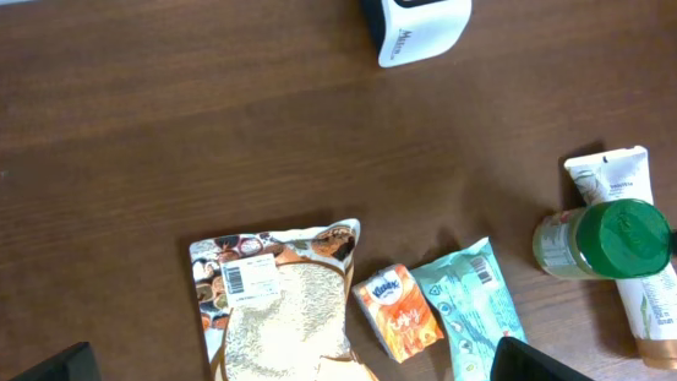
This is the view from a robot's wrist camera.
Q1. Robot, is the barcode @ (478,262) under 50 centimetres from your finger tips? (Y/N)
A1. Y

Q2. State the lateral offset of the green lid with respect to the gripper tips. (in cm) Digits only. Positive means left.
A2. -26.6

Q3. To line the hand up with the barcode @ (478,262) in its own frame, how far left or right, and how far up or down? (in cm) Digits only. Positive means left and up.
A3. [-16.4, -12.1]

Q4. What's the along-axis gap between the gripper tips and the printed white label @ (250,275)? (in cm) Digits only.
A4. 22.9

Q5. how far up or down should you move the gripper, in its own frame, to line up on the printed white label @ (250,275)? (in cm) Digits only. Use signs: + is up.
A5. -12.8

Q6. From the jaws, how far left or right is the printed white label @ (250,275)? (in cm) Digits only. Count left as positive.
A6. 4.3

